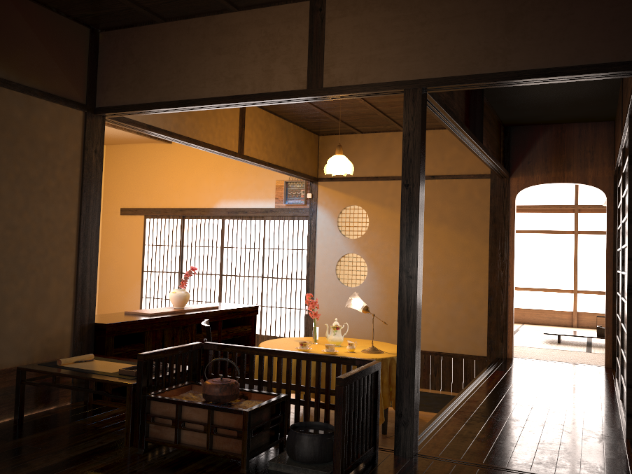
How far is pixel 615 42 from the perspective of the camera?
3017mm

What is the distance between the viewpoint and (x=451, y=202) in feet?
23.6

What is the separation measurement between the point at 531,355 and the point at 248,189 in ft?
13.5

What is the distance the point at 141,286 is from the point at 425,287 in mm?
4181

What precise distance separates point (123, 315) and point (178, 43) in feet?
7.18

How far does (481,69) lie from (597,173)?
155 inches

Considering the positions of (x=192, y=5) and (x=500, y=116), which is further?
(x=500, y=116)

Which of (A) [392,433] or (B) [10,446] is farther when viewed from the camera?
(A) [392,433]

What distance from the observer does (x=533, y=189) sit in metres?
14.9

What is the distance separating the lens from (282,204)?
8102 mm

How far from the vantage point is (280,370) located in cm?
364

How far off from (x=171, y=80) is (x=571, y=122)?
4500mm

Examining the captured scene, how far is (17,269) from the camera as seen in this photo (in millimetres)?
3826

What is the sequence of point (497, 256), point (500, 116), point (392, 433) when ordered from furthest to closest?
1. point (497, 256)
2. point (500, 116)
3. point (392, 433)

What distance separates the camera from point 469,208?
712 centimetres

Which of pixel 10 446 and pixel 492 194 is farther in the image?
pixel 492 194

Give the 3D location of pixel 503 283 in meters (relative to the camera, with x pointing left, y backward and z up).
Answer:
(-2.09, -6.92, -0.51)

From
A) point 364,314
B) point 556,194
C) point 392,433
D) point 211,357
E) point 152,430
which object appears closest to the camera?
point 152,430

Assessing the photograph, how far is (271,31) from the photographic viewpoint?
12.5 ft

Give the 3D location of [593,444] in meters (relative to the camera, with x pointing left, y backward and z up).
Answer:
(-1.64, -3.69, -1.23)

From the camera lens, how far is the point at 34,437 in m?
3.45

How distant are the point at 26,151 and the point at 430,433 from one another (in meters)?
3.06

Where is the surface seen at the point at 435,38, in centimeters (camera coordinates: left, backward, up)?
(-66, -339, 109)
